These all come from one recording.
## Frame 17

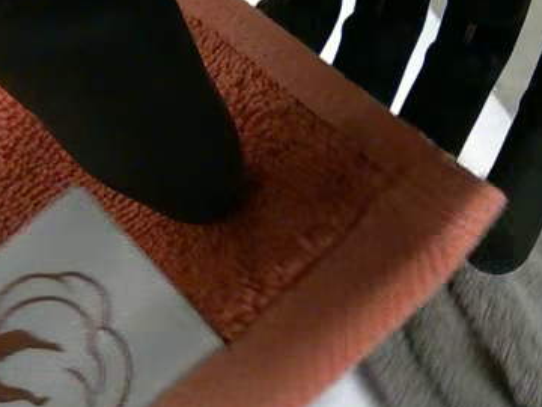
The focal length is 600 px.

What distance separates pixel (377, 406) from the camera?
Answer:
0.254 metres.
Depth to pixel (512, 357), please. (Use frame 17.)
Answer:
0.218 metres.
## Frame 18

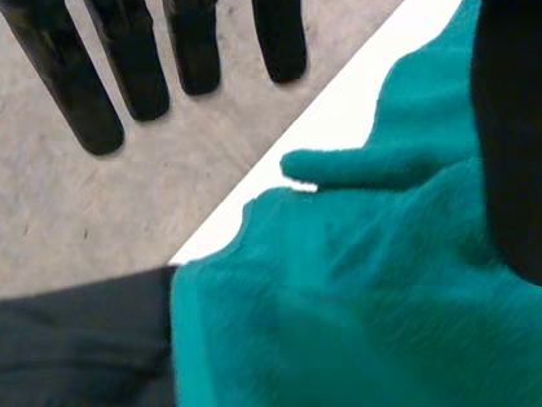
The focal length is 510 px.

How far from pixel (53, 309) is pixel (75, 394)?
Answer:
0.068 metres.
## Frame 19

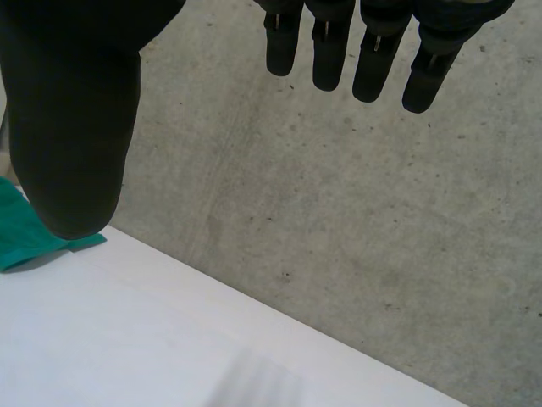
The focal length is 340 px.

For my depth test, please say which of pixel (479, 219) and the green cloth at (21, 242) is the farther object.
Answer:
Pixel (479, 219).
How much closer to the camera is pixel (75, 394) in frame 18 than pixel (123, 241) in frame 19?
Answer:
0.482 metres.
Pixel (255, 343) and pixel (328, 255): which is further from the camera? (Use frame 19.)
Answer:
Pixel (328, 255).
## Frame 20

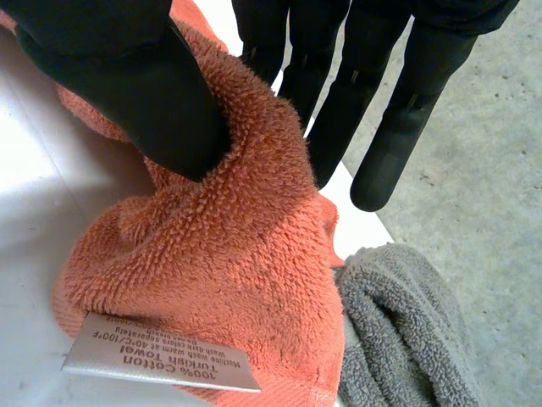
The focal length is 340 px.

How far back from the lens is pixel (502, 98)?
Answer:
0.520 metres.
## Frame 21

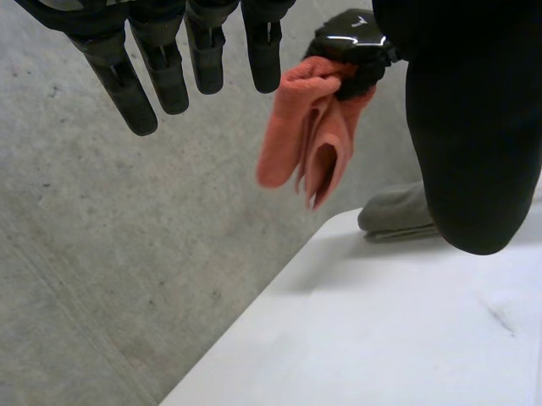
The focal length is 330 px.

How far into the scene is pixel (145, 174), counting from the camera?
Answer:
0.671 metres.
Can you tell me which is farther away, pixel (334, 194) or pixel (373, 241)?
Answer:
Pixel (334, 194).
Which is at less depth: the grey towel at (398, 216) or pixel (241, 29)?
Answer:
The grey towel at (398, 216).
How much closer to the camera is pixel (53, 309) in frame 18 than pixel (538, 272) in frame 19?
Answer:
0.285 metres.
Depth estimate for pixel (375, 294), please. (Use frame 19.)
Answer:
0.640 metres.
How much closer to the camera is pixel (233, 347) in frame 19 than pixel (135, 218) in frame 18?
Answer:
0.145 metres.
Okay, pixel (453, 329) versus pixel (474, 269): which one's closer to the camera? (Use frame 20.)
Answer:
Pixel (453, 329).
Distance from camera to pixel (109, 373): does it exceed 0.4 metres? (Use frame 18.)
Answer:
No.
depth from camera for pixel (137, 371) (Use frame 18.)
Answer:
0.257 metres.
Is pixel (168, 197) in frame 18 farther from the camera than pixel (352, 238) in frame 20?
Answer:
Yes.
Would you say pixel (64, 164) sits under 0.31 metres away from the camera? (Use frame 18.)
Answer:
No.
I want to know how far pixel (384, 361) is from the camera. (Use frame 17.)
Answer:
0.242 metres.
